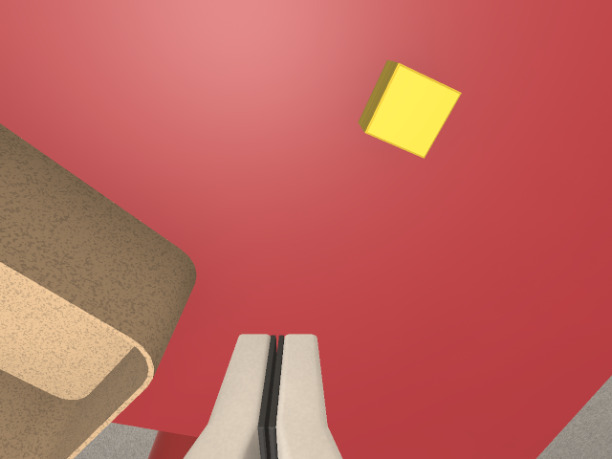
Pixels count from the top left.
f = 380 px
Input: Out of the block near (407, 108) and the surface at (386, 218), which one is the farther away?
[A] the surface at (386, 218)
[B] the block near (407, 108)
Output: A
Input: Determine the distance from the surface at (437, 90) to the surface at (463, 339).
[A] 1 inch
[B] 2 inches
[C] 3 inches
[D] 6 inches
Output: D
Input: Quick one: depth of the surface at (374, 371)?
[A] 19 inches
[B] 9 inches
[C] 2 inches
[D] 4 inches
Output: B
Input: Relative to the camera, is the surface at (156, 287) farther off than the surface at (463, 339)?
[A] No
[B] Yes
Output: A
